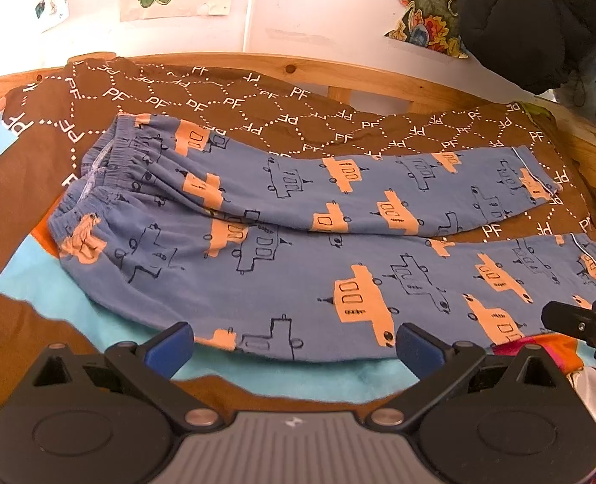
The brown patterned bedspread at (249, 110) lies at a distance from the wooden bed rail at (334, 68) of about 0.222 m.
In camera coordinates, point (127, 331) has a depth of 0.184 m.
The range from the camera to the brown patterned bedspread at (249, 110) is 0.503 m.
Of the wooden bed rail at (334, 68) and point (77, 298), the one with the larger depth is the wooden bed rail at (334, 68).
